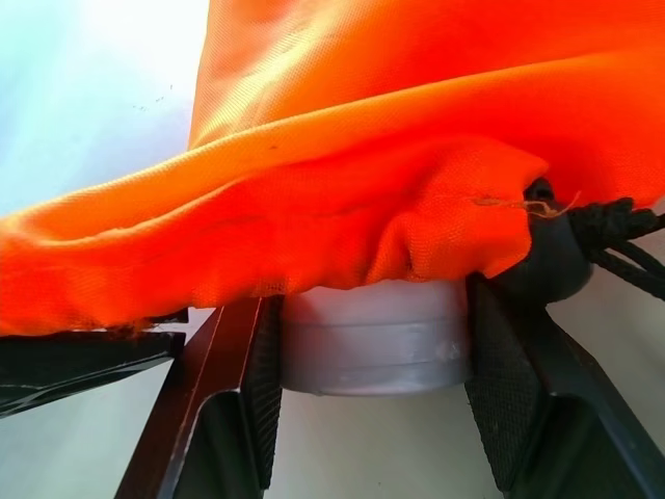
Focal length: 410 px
camera proximity the spot at (246, 71) vs the tube near (373, 337) ... the tube near (373, 337)
est. distance the tube near (373, 337) to the spot at (478, 163) ... 33 mm
the spot at (478, 163) depth estimate ... 63 mm
